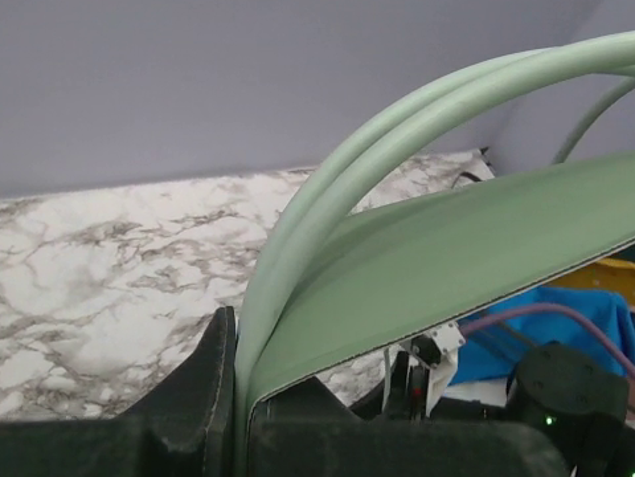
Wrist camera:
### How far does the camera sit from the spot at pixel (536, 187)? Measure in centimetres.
10.5 centimetres

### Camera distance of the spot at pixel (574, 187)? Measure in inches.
4.0 inches

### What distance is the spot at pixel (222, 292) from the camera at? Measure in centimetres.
69.1 centimetres

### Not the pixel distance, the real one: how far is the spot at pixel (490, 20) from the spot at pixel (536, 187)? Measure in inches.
30.7 inches

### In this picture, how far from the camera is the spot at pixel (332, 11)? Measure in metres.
0.663 metres

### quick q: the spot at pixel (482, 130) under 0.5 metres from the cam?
no

